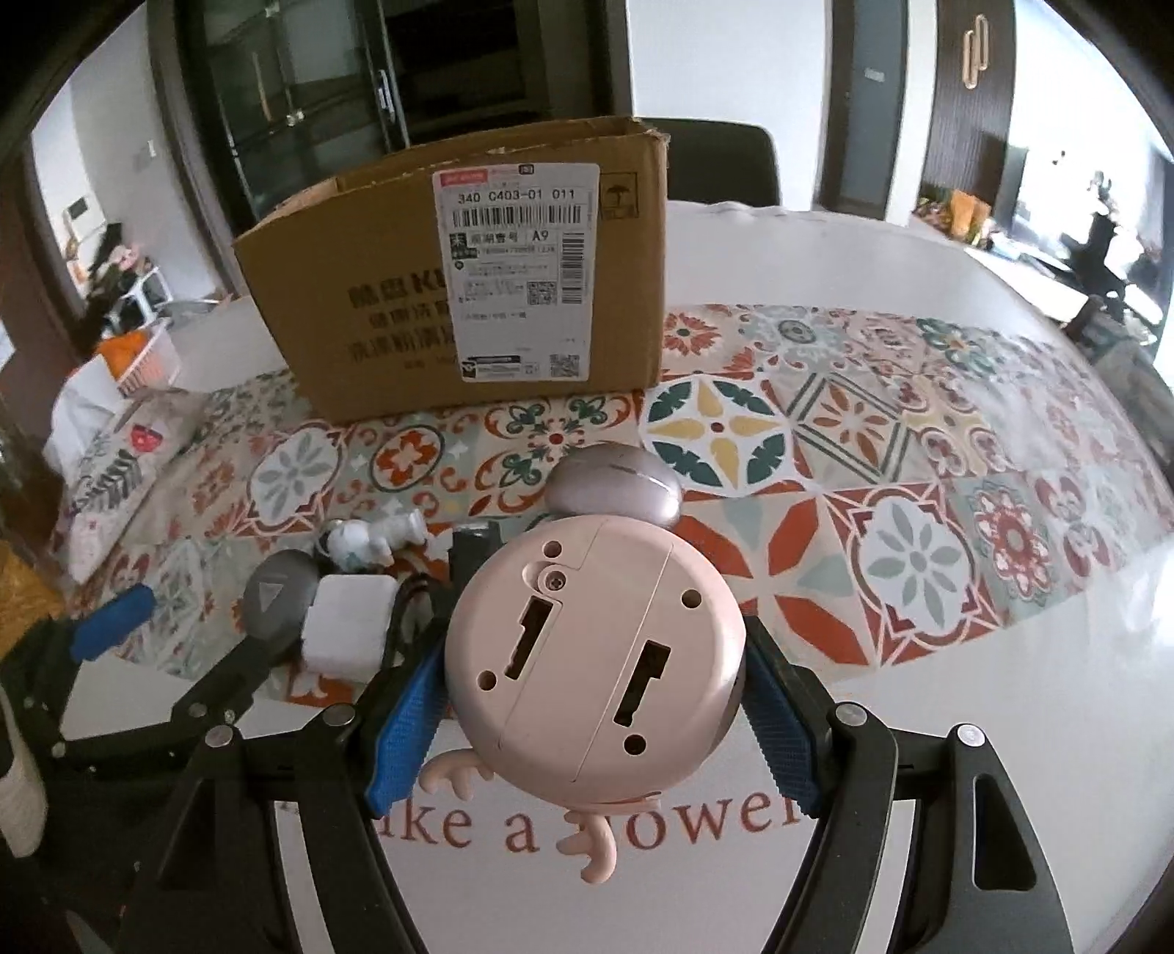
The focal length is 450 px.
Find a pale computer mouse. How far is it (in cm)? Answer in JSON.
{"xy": [601, 478], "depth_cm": 19.8}
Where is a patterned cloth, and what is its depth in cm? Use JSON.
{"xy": [899, 488], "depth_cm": 21.4}
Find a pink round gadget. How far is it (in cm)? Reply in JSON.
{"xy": [593, 654], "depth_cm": 9.0}
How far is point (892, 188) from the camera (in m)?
1.751
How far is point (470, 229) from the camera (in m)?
0.178
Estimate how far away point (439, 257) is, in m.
0.189
